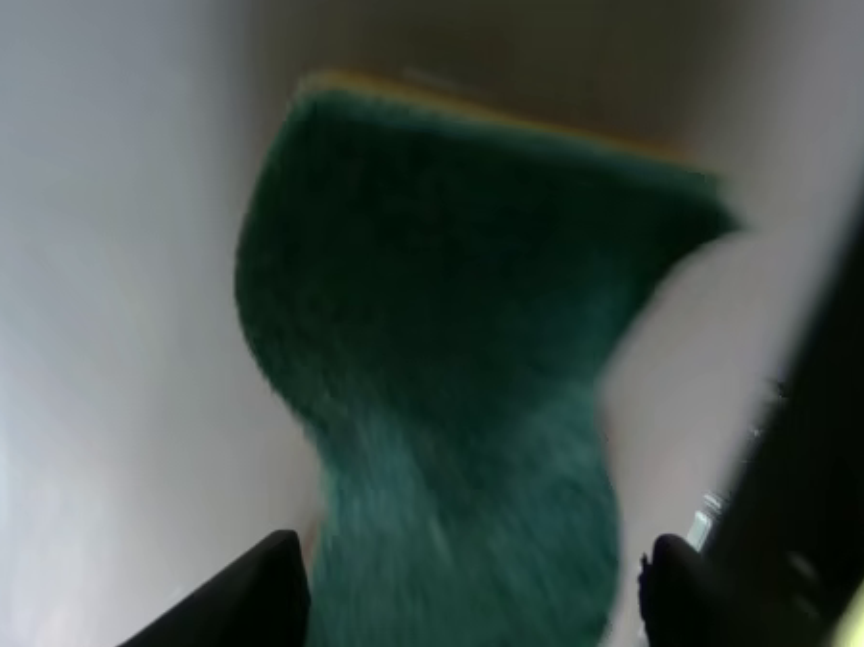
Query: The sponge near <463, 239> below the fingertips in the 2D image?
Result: no
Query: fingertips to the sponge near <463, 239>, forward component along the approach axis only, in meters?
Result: 0.017
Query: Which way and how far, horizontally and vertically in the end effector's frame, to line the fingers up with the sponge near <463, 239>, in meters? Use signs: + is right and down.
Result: (-0.001, -0.046)
